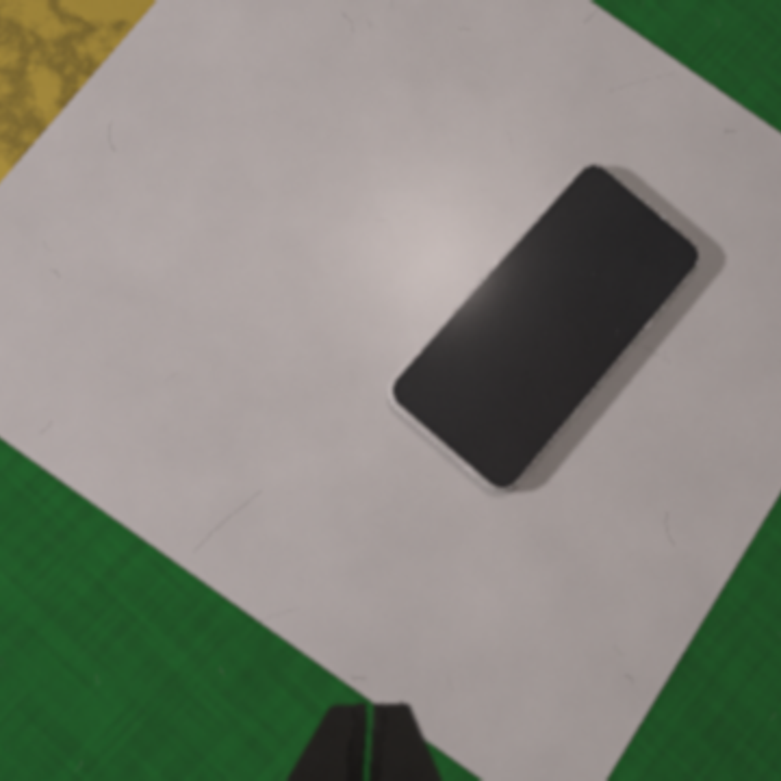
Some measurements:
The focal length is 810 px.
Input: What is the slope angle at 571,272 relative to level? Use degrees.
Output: 0 deg
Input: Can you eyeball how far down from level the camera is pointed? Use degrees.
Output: 82 deg
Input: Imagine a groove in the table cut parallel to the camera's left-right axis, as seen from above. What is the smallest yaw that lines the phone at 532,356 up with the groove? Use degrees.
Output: 49 deg
